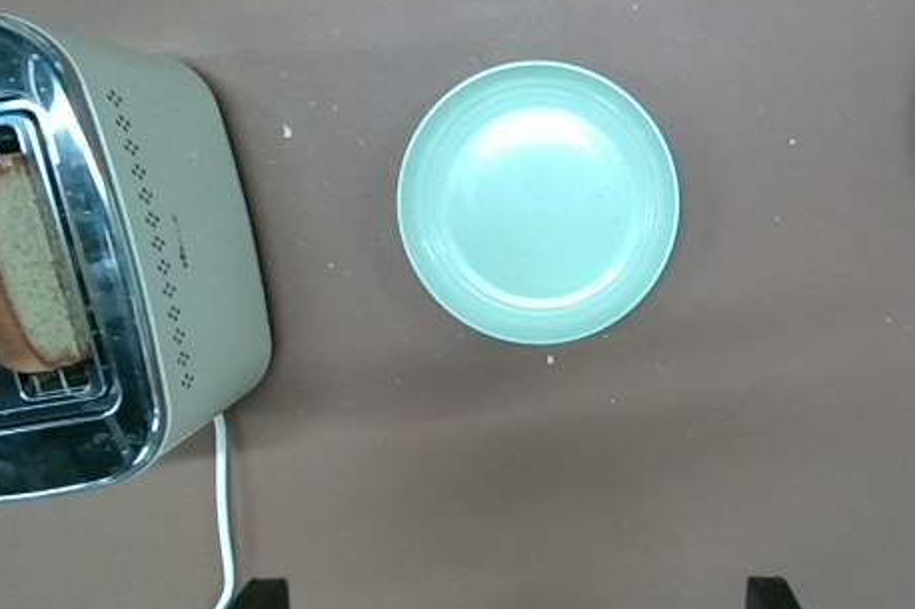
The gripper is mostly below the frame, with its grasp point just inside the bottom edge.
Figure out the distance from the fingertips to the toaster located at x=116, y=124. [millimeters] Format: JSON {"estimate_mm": 369}
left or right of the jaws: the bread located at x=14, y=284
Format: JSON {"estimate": "left"}
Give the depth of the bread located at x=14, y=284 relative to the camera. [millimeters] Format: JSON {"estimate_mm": 356}
